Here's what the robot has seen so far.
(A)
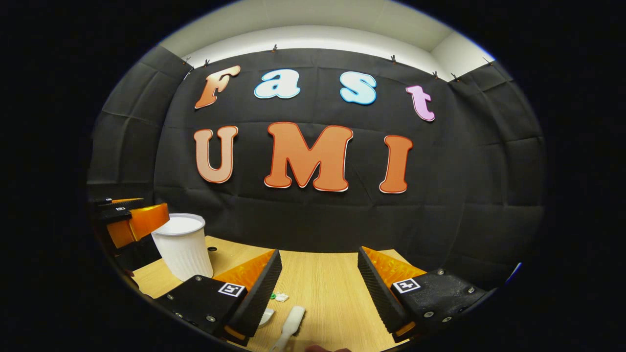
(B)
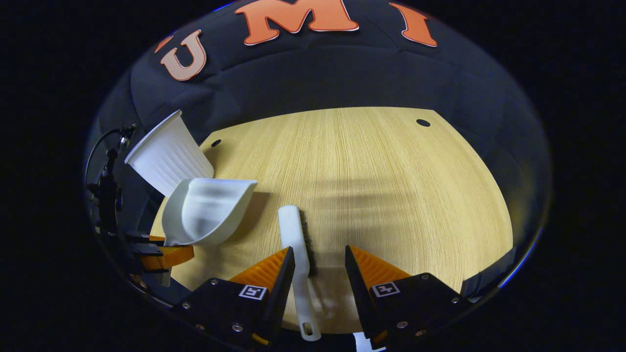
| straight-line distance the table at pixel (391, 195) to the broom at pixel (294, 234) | 18.4 cm |
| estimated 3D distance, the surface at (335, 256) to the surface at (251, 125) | 58.5 cm |
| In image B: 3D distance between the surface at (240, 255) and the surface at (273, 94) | 55.6 cm |
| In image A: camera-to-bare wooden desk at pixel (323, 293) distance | 39.8 cm |
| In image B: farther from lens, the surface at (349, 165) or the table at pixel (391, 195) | the surface at (349, 165) |
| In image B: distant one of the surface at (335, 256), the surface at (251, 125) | the surface at (251, 125) |
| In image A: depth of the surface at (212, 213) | 66.2 cm |
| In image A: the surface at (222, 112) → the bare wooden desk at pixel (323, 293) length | 95.6 cm |
